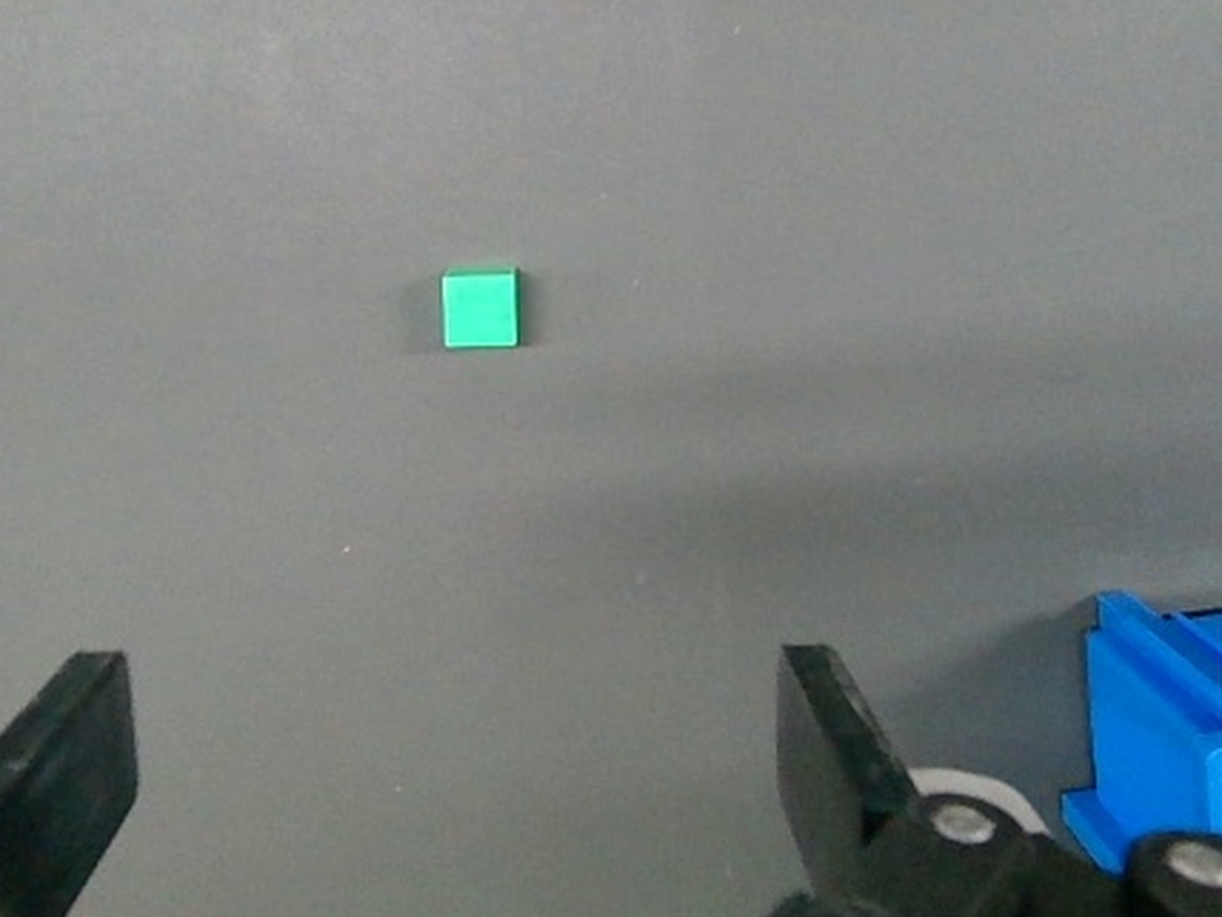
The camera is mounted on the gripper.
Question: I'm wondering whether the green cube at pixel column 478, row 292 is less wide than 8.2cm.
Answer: Yes

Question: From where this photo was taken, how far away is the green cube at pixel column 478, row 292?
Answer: Approx. 546mm

